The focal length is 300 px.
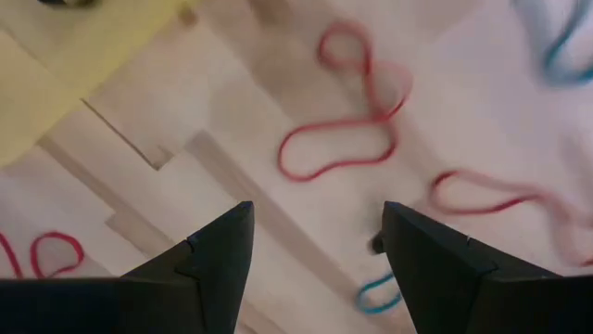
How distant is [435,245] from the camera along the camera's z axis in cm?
7.6

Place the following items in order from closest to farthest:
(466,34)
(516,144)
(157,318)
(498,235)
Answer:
(157,318) < (466,34) < (516,144) < (498,235)

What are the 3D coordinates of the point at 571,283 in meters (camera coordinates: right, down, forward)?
(0.042, 0.018, 0.045)

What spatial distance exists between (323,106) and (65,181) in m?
0.176

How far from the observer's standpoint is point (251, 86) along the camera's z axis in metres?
0.179

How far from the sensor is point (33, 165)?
0.194 meters

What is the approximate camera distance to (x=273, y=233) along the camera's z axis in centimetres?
21.1

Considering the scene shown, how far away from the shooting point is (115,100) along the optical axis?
18.1 cm

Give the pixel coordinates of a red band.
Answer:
[345, 130]

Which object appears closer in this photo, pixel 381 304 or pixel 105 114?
pixel 105 114

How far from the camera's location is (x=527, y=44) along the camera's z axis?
0.561ft

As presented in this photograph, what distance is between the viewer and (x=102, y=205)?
20.4 centimetres

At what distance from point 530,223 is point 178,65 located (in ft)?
0.834

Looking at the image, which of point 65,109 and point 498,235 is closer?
point 65,109

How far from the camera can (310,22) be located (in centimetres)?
16.8

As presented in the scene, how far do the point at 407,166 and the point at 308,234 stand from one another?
3.18 inches

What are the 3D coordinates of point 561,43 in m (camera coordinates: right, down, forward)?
(0.152, -0.070, 0.171)

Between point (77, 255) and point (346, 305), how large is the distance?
0.203 metres
